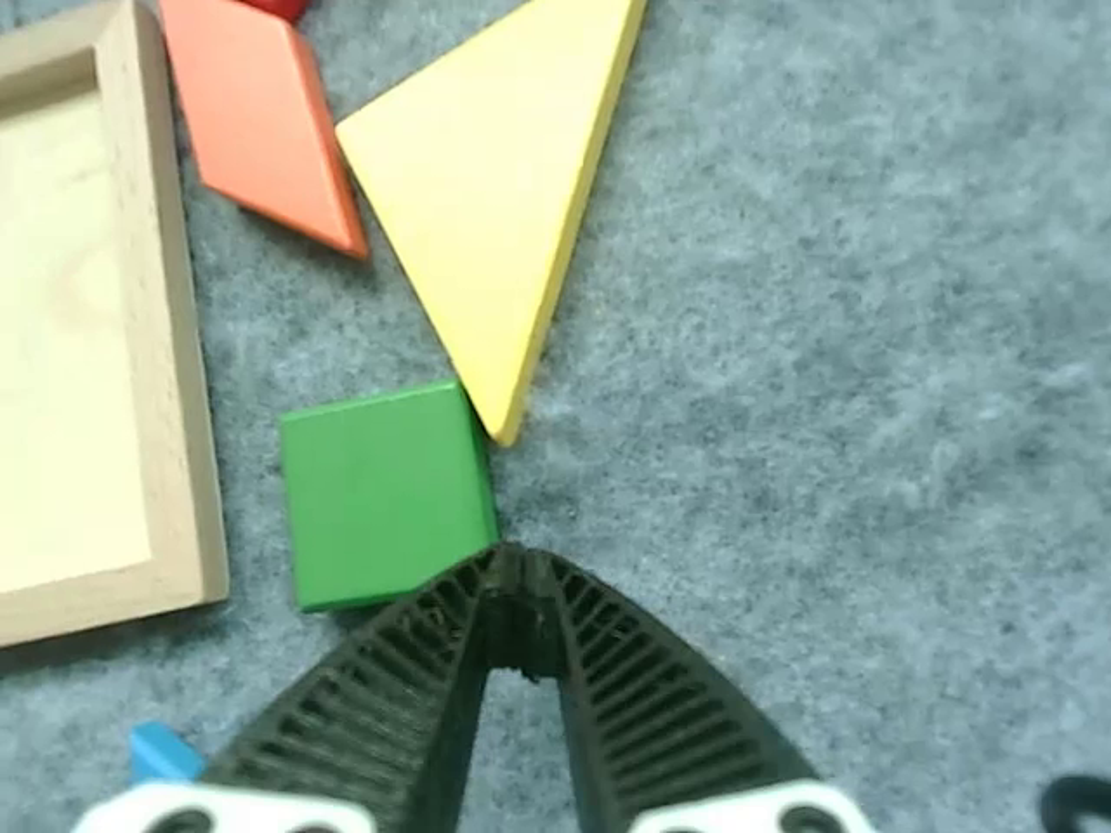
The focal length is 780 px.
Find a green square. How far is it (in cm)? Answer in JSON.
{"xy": [387, 481], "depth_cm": 13.3}
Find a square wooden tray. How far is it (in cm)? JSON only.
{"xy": [110, 493], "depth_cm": 14.1}
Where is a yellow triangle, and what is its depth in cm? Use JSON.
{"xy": [473, 157], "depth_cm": 14.4}
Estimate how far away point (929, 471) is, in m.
0.124
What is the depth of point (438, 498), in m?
0.130
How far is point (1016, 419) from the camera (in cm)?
12.2
